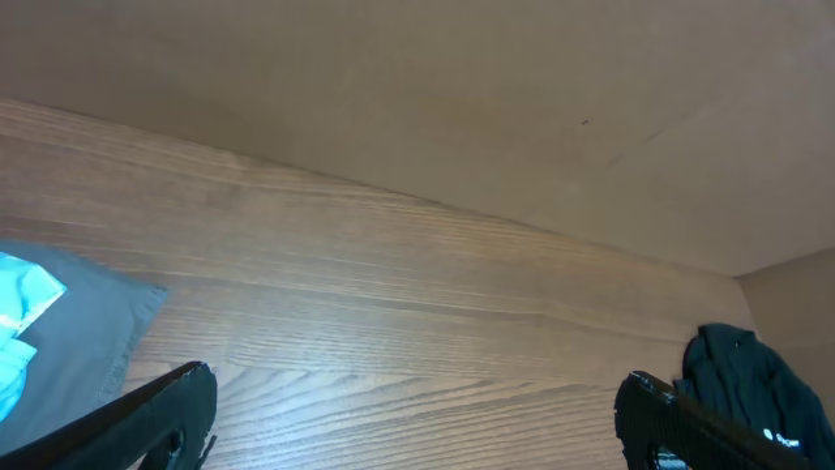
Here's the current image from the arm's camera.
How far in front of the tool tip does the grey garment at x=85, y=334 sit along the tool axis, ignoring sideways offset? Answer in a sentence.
For the fingertips to be even with the grey garment at x=85, y=334, the arm must advance 0.185m.
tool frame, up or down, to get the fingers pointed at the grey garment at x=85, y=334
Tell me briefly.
The gripper should go down.
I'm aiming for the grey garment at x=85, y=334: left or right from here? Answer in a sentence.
To grasp the grey garment at x=85, y=334, the jaws have to slide left.
